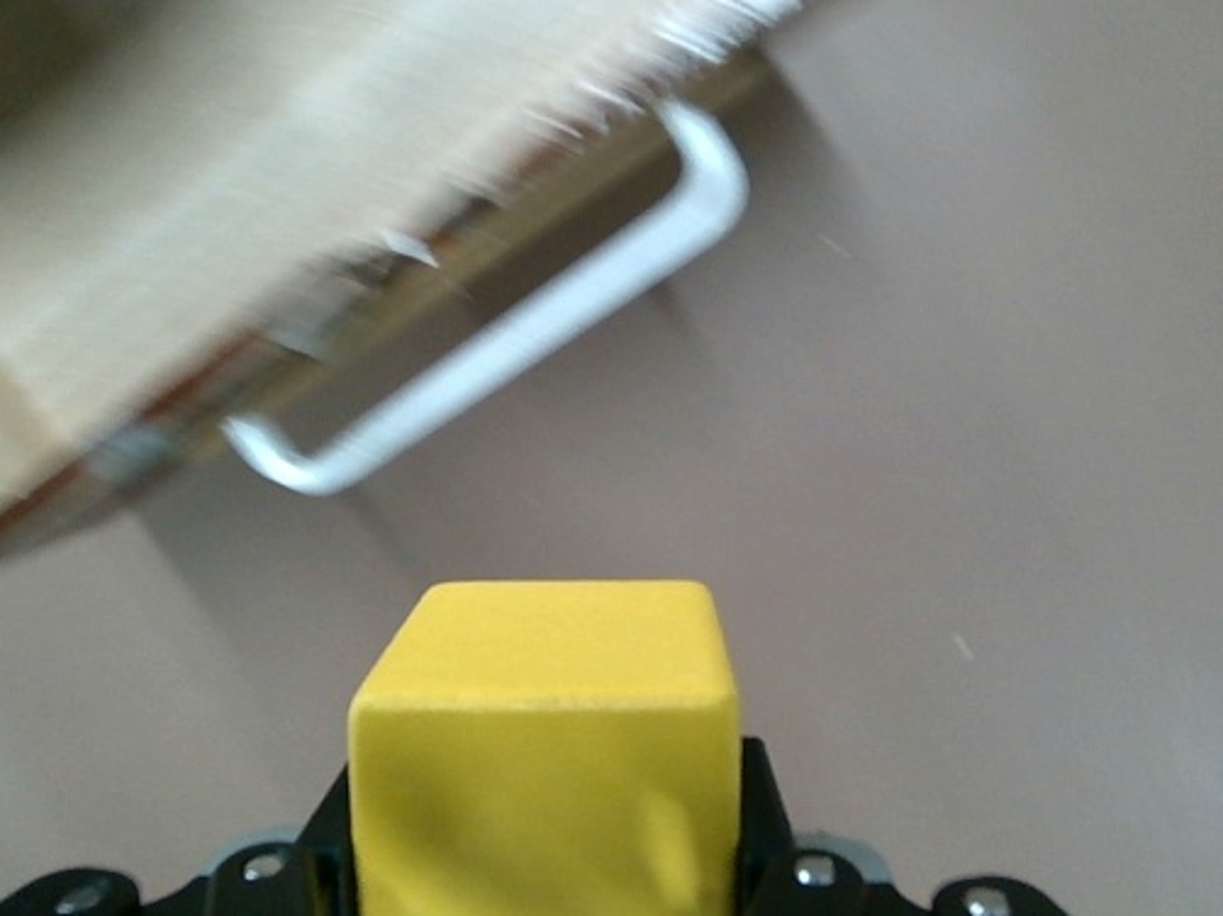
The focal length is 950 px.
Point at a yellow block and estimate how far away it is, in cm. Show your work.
Location: (546, 727)
Endpoints: (354, 803), (736, 803)
Span in the image = 736 - 354 = 382 px
Actual span ≈ 4.9 cm
Depth = focal length · actual span / span in the image = 950 · 4.9 / 382 = 12.2 cm
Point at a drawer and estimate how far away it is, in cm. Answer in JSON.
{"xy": [164, 118], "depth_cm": 30.6}
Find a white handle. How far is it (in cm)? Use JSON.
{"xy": [683, 227], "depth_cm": 25.4}
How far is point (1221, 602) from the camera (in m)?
0.416
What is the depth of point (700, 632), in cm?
14.3
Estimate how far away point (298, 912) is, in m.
0.109
